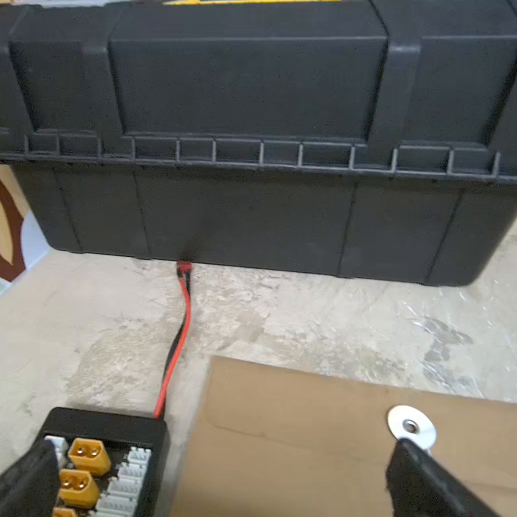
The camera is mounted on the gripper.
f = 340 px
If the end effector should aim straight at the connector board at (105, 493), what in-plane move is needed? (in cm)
Shift it 5.8cm left and 7.0cm down.
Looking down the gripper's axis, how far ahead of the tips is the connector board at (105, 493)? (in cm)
Close to 3.4cm.
